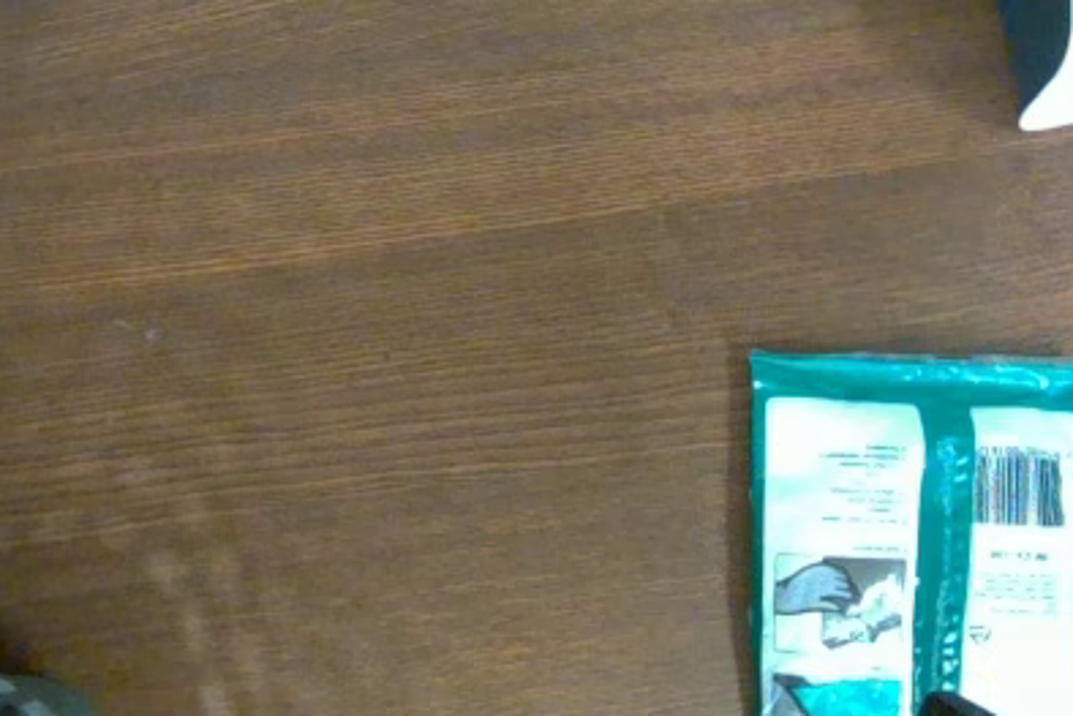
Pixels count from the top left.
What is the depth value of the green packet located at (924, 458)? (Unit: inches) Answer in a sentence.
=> From the lens, the green packet located at (924, 458) is about 13.6in away.
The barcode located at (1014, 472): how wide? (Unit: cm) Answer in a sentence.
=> The barcode located at (1014, 472) is approximately 3.3cm in width.
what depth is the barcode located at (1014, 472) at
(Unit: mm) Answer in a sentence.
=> Along the camera's viewing axis, the barcode located at (1014, 472) is 345mm out.
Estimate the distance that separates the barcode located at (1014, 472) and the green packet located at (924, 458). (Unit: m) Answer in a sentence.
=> The distance separating the barcode located at (1014, 472) and the green packet located at (924, 458) is roughly 0.036m.
